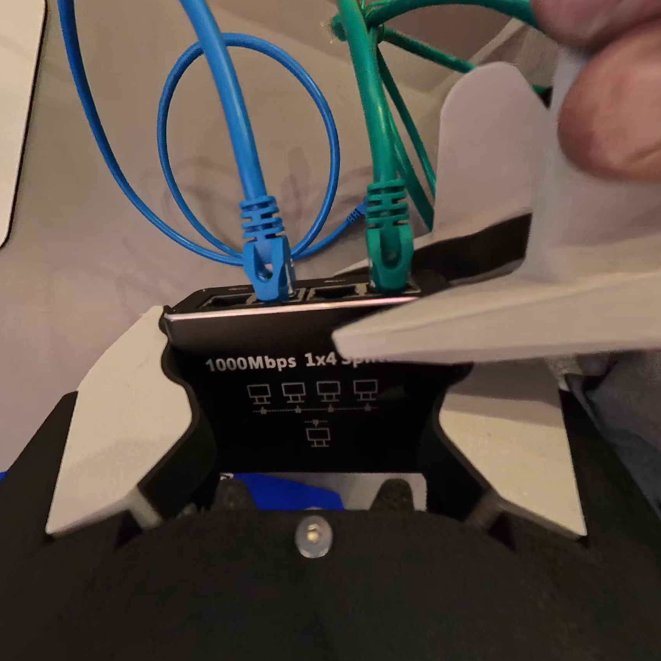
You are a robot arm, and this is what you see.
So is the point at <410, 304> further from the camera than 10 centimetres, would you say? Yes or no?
No
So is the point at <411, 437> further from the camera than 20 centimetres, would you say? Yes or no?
No
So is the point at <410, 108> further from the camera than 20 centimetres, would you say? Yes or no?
Yes
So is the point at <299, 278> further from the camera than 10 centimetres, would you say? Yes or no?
Yes
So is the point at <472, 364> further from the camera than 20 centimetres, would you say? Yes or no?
No
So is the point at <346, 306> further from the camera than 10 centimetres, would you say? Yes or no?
No
